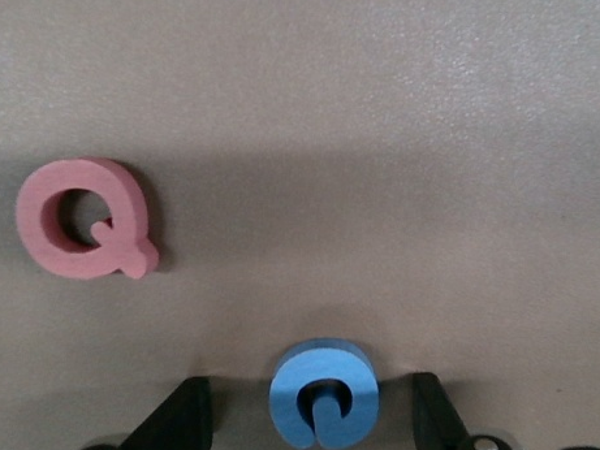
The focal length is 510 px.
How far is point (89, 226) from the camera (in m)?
0.139
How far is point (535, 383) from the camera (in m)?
0.148
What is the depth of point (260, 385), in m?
0.147
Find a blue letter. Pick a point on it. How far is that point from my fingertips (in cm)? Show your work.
Where the fingertips would meet: pixel (310, 392), depth ≈ 16.4 cm
Blue letter: pixel (323, 394), depth ≈ 14.0 cm
Forward = object depth - fingertip depth = 14.0 - 16.4 = -2.4 cm
Right of the fingertips ≈ 0.5 cm
Down from the fingertips ≈ -0.8 cm
Straight-line distance = √(forward² + right² + down²) = √((-2.4)² + 0.5² + (-0.8)²) = 2.6 cm
